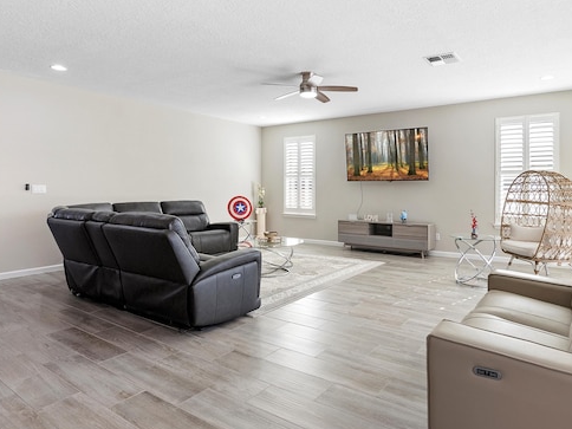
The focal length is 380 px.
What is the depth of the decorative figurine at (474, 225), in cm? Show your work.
Edges: (473, 211), (472, 239)
True size ≈ 35.1 cm
Apparent size = √((473 - 472)² + (239 - 211)²) = 28 px
Depth = focal length × true size / apparent size = 380 × 35.1 / 28 = 476.4 cm
